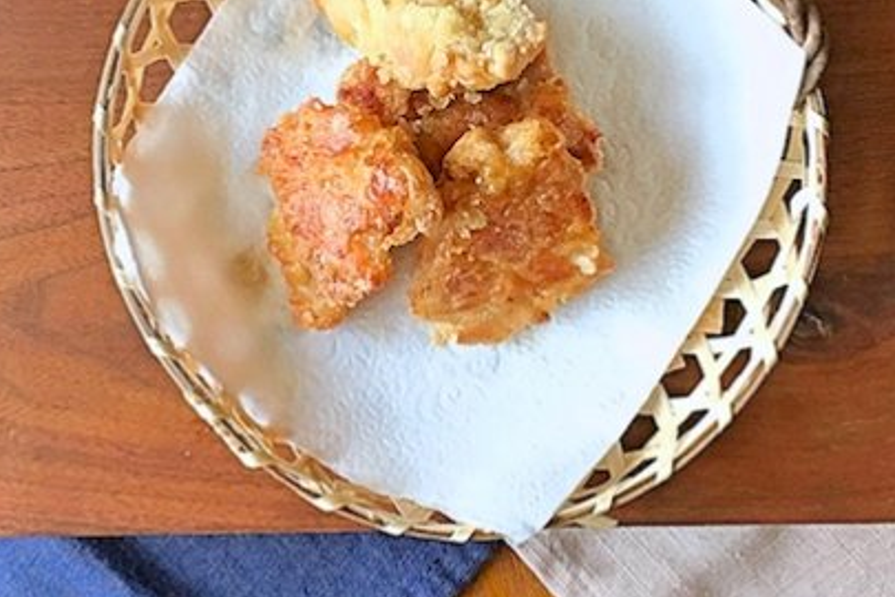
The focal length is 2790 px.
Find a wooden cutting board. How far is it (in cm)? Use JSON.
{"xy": [62, 334], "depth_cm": 85.1}
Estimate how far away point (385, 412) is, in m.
0.847
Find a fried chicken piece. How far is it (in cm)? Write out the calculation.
Position in the image: (474, 111)
Opposite edges: (337, 96), (597, 127)
Size in the image = √((597 − 337)² + (127 − 96)²) = 262 px
Actual size ≈ 7.8 cm
Depth = focal length × actual size / size in the image = 2790 × 7.8 / 262 = 83.1 cm
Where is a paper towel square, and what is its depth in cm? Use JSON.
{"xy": [646, 189], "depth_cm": 85.1}
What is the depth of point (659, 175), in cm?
85.1
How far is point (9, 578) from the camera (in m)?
0.944
